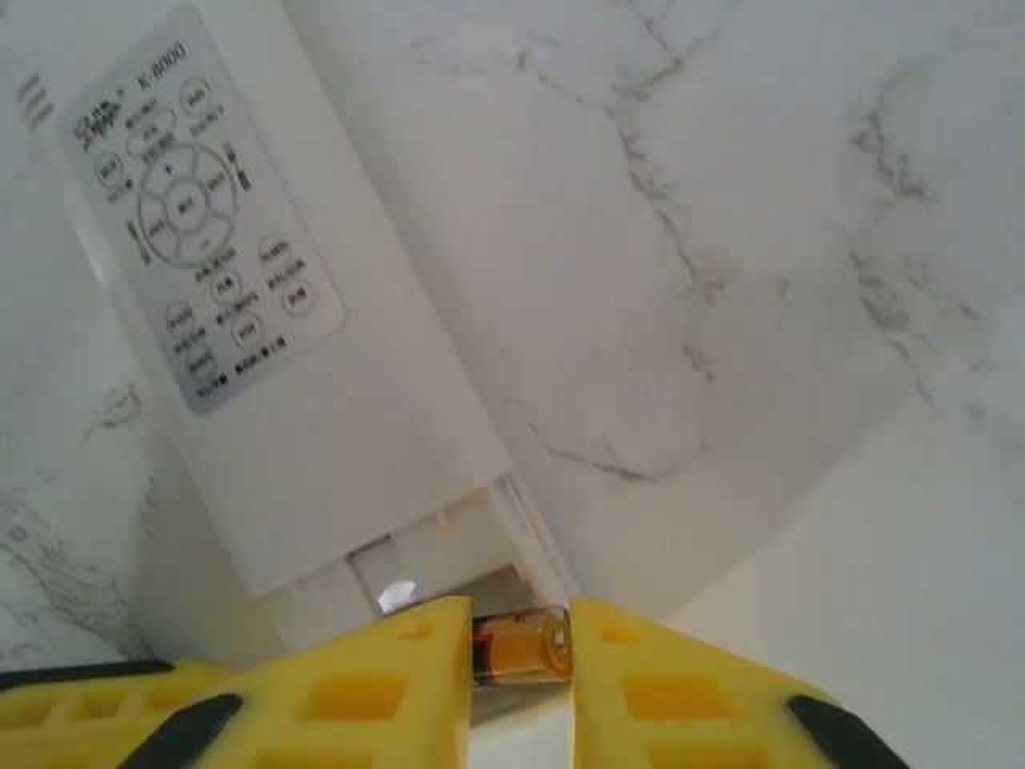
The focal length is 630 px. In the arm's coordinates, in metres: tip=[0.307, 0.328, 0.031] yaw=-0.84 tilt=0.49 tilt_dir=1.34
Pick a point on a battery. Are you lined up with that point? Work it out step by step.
Battery: at (521, 648)
Spot straight below the gripper: (516, 633)
Offset right in the image ≈ 0.002 m
Offset up in the image ≈ 0.001 m
Image right, in the arm's axes = (cos(yaw), sin(yaw)) = (cos(-0.84), sin(-0.84)) = (0.667, -0.745)
Image up, in the arm's axes = (-sin(yaw), cos(yaw)) = (0.745, 0.667)
Move = offset right * image right + offset up * image up = 0.002 * (0.667, -0.745) + 0.001 * (0.745, 0.667) = (0.002, -0.001) m
Target = tip + move = (0.307, 0.328) + (0.002, -0.001) = (0.309, 0.327) m
Length of the move = sqrt(0.002^2 + (-0.001)^2) = 0.002 m
Lined up (within 0.02 m)? 0.002 < 0.02, so yes
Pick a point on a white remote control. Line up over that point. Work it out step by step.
White remote control: at (215, 252)
Spot straight below the gripper: (516, 633)
Offset right in the image ≈ -0.052 m
Offset up in the image ≈ 0.059 m
Image right, in the arm's axes = (cos(yaw), sin(yaw)) = (cos(-0.84), sin(-0.84)) = (0.667, -0.745)
Image up, in the arm's axes = (-sin(yaw), cos(yaw)) = (0.745, 0.667)
Move = offset right * image right + offset up * image up = -0.052 * (0.667, -0.745) + 0.059 * (0.745, 0.667) = (0.009, 0.078) m
Target = tip + move = (0.307, 0.328) + (0.009, 0.078) = (0.316, 0.406) m
Length of the move = sqrt(0.009^2 + 0.078^2) = 0.079 m
Already lined up (within 0.02 m)? 0.079 >= 0.02, so no
